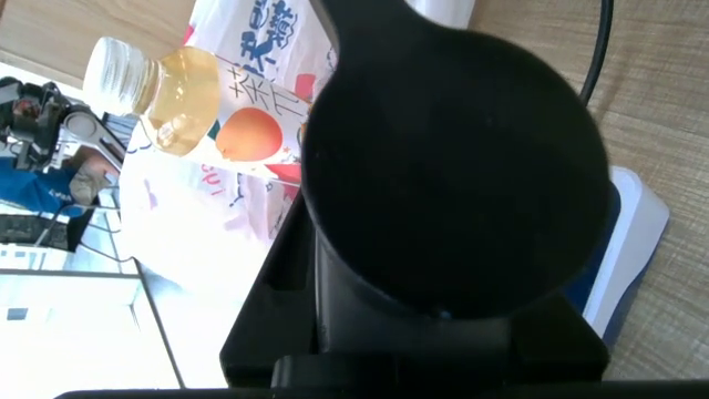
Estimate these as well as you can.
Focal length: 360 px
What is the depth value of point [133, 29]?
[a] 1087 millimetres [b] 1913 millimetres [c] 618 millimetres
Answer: c
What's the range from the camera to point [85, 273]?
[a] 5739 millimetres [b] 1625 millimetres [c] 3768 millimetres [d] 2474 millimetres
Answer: d
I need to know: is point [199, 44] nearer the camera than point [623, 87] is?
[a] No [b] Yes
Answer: a
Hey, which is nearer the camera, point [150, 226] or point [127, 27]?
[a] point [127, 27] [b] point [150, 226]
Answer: b
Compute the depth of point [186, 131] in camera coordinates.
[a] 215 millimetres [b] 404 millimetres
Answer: a
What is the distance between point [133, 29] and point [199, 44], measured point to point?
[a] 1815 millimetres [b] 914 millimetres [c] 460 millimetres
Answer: c
